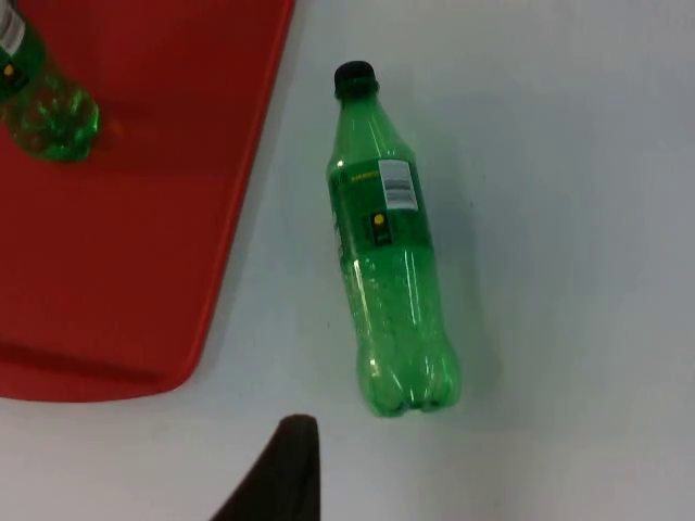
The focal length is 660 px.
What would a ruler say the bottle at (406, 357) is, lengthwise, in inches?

About 9.3 in.

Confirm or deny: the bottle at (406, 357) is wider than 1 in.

Yes.

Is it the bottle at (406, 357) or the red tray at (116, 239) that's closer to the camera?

The bottle.

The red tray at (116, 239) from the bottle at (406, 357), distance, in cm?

About 22.9 cm.

